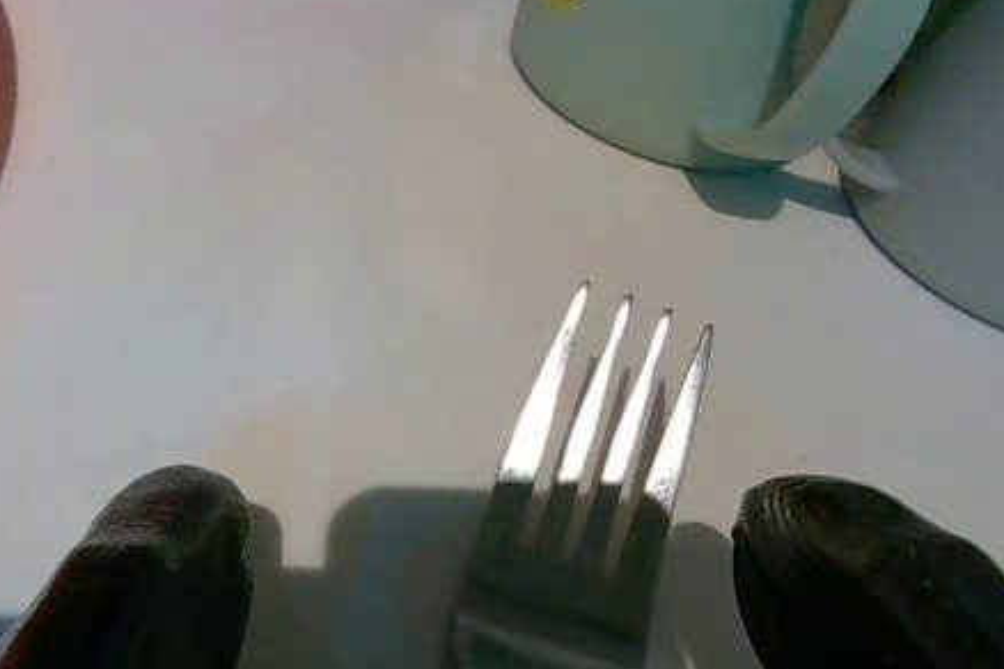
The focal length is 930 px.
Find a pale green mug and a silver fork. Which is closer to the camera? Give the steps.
Pale green mug: at (659, 26), depth ≈ 17.9 cm
Silver fork: at (551, 615), depth ≈ 12.1 cm
Comparison: 12.1 < 17.9
Closer to the camera: silver fork
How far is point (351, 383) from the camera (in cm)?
14.2
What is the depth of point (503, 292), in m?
0.164
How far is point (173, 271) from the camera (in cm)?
15.0
